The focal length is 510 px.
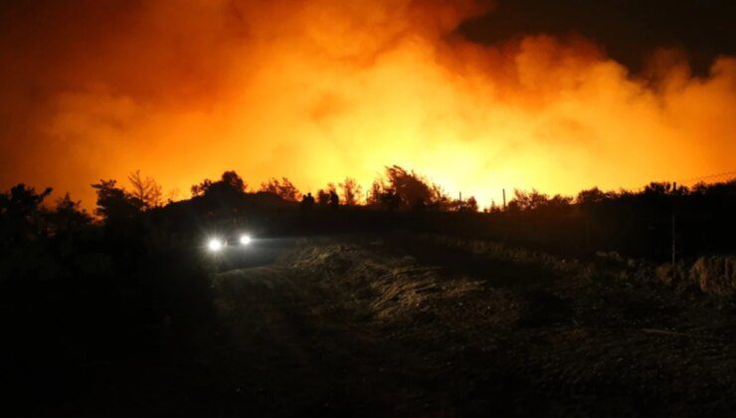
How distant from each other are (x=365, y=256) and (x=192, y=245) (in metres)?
7.15

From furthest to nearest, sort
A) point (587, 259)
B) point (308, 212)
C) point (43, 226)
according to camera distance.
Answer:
point (308, 212) → point (587, 259) → point (43, 226)

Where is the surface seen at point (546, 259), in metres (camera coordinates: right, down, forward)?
(5.63, 1.58, 15.99)

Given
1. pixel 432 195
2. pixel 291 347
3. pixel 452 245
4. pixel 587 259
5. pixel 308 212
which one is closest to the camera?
pixel 291 347

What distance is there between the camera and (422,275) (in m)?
16.6

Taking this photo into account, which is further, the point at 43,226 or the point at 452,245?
the point at 452,245

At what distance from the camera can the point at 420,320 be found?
1217 centimetres

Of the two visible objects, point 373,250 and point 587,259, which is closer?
point 587,259

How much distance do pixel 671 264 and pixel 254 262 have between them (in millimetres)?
19895

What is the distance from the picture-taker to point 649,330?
9133mm

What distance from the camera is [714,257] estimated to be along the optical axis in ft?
37.1

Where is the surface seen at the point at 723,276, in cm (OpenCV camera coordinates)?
(742, 140, 1059)

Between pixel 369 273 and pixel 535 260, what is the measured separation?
19.4ft

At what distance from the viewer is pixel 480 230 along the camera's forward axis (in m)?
28.4

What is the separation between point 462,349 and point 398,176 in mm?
53336

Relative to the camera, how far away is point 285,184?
76938 millimetres

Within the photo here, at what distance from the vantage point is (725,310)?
9641 millimetres

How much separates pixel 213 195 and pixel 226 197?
1.24 metres

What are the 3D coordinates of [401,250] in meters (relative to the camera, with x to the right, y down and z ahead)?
(1.45, 1.79, 22.02)

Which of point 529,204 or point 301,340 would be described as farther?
point 529,204

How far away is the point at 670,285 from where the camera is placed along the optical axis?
1171 centimetres

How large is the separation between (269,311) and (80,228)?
6923 millimetres

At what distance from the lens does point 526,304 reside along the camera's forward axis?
38.6ft
